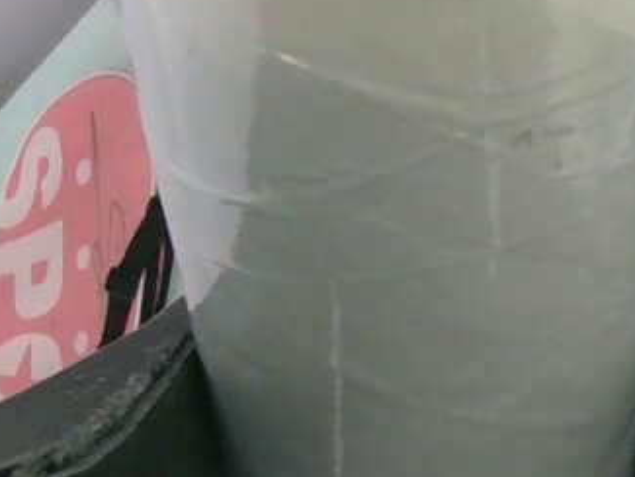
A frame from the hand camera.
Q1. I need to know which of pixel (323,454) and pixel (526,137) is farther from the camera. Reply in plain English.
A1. Pixel (323,454) is the more distant one.

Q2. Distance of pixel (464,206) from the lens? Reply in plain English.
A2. Pixel (464,206) sits about 7.2 cm away.

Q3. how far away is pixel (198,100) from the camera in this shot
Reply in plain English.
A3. About 7.4 cm from the camera.

